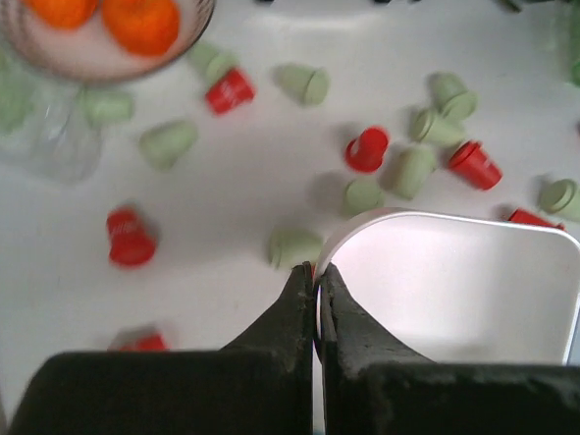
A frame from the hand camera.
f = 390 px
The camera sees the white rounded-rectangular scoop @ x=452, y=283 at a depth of 0.156 m.
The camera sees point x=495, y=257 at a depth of 0.150 m.
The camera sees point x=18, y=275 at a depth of 0.322 m.
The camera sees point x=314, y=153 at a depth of 0.370 m.
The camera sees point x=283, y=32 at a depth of 0.411 m.
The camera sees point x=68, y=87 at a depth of 0.347 m.
